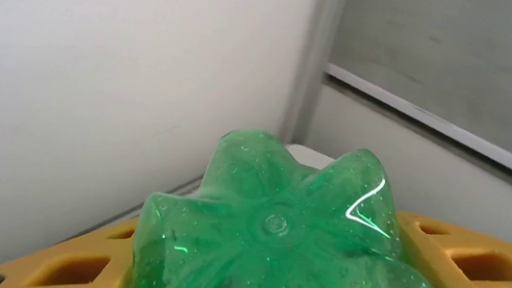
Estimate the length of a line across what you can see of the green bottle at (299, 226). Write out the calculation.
Real span ~ 5.2 cm
Edges: (138, 226), (397, 226)
Span in the image = 397 - 138 = 259 px
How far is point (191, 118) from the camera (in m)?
0.751
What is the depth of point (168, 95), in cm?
68.0
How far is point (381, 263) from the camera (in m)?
0.064
